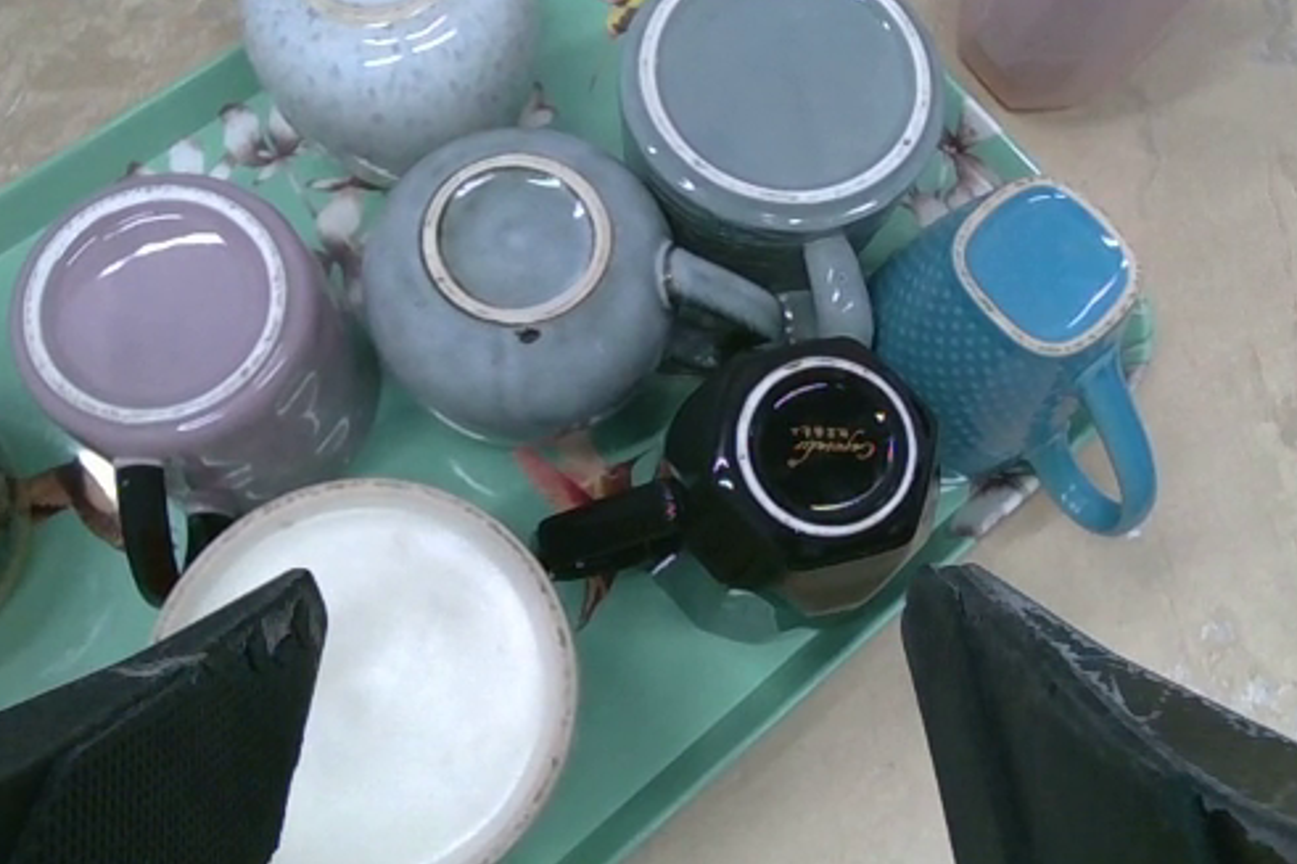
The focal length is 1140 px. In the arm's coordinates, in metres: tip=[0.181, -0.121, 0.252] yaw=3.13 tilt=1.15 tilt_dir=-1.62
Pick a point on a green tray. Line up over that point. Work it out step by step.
Green tray: at (685, 693)
Spot straight below the gripper: (613, 701)
Gap right in the picture: about 0.024 m
Gap up in the picture: about 0.002 m
Picture right, in the arm's axes = (cos(yaw), sin(yaw)) = (cos(3.13), sin(3.13)) = (-1.000, 0.012)
Picture up, in the arm's axes = (-sin(yaw), cos(yaw)) = (-0.012, -1.000)
Move = gap right * picture right + gap up * picture up = 0.024 * (-1.000, 0.012) + 0.002 * (-0.012, -1.000) = (-0.024, -0.002) m
Target = tip + move = (0.181, -0.121) + (-0.024, -0.002) = (0.157, -0.123) m
Length of the move = sqrt((-0.024)^2 + (-0.002)^2) = 0.024 m
Lined up before moving (within 0.02 m)? 0.024 >= 0.02, so no
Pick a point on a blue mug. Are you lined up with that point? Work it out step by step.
Blue mug: at (1005, 294)
Spot straight below the gripper: (613, 701)
Gap right in the picture: about 0.104 m
Gap up in the picture: about 0.103 m
Picture right, in the arm's axes = (cos(yaw), sin(yaw)) = (cos(3.13), sin(3.13)) = (-1.000, 0.012)
Picture up, in the arm's axes = (-sin(yaw), cos(yaw)) = (-0.012, -1.000)
Move = gap right * picture right + gap up * picture up = 0.104 * (-1.000, 0.012) + 0.103 * (-0.012, -1.000) = (-0.105, -0.102) m
Target = tip + move = (0.181, -0.121) + (-0.105, -0.102) = (0.076, -0.223) m
Length of the move = sqrt((-0.105)^2 + (-0.102)^2) = 0.146 m
Lined up (within 0.02 m)? 0.146 >= 0.02, so no
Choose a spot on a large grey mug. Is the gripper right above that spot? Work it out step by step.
Large grey mug: at (777, 56)
Spot straight below the gripper: (613, 701)
Gap right in the picture: about 0.045 m
Gap up in the picture: about 0.189 m
Picture right, in the arm's axes = (cos(yaw), sin(yaw)) = (cos(3.13), sin(3.13)) = (-1.000, 0.012)
Picture up, in the arm's axes = (-sin(yaw), cos(yaw)) = (-0.012, -1.000)
Move = gap right * picture right + gap up * picture up = 0.045 * (-1.000, 0.012) + 0.189 * (-0.012, -1.000) = (-0.047, -0.188) m
Target = tip + move = (0.181, -0.121) + (-0.047, -0.188) = (0.134, -0.309) m
Length of the move = sqrt((-0.047)^2 + (-0.188)^2) = 0.194 m
Lined up (within 0.02 m)? 0.194 >= 0.02, so no
